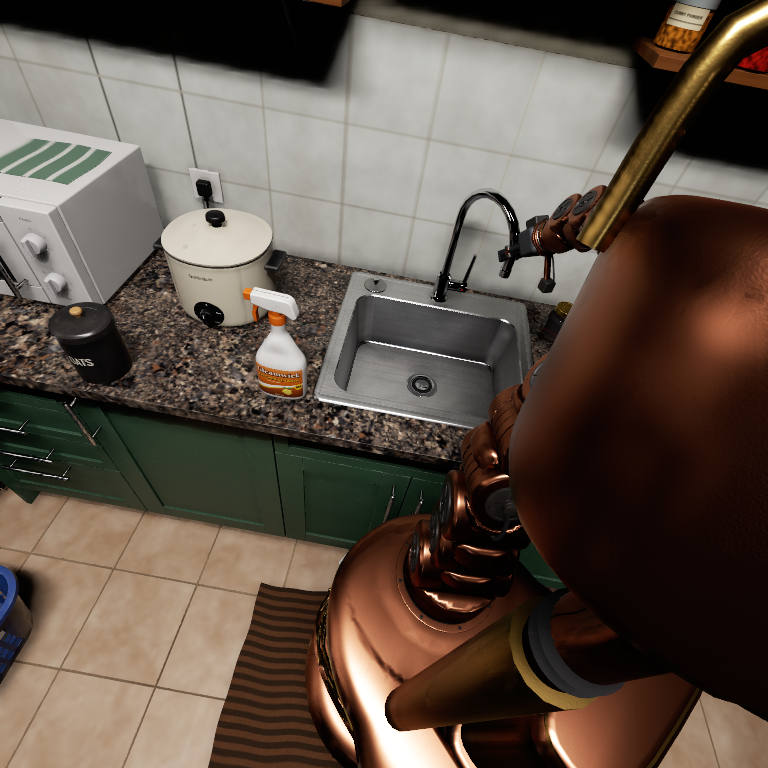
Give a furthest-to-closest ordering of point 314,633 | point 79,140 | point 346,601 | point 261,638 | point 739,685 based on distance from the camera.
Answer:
point 261,638
point 314,633
point 79,140
point 346,601
point 739,685

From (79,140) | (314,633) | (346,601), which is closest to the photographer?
(346,601)

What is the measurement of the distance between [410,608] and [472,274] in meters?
0.93

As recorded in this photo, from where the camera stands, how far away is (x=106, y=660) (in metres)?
1.33

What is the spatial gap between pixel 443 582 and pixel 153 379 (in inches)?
29.02

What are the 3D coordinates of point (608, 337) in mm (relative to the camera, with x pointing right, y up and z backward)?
(54, 11, -101)

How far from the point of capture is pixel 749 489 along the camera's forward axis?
0.257ft

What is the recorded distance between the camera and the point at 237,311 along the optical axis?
3.340 ft

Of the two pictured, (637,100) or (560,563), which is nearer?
(560,563)

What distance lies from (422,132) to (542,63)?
277mm

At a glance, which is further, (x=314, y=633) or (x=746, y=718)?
(x=746, y=718)

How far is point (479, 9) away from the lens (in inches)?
32.76

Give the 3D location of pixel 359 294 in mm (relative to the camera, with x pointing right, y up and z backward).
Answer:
(-70, 257, -1215)

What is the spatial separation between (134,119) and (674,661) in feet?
4.62

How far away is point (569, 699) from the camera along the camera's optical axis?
21.0cm

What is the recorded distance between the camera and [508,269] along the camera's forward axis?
979 millimetres

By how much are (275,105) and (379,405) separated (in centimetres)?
75.3

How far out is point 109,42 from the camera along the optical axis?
955mm

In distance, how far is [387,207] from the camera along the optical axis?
1.15m

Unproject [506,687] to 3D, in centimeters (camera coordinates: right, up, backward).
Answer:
(6.7, -16.7, -23.3)

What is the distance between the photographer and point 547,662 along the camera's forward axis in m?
0.20

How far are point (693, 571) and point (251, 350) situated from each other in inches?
40.24

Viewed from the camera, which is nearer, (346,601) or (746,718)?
(346,601)
